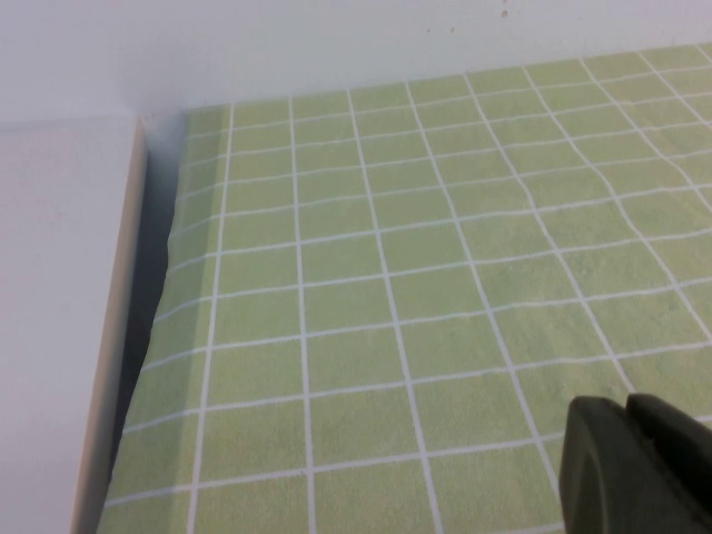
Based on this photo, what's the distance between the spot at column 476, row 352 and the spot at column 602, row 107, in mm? approx. 287 mm
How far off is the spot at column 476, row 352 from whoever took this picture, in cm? approx. 33.8 cm
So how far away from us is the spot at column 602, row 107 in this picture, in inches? approx. 20.8 in
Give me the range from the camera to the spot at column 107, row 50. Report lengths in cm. approx. 54.1 cm
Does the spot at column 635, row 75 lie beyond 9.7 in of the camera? yes
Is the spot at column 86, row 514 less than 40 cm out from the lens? yes
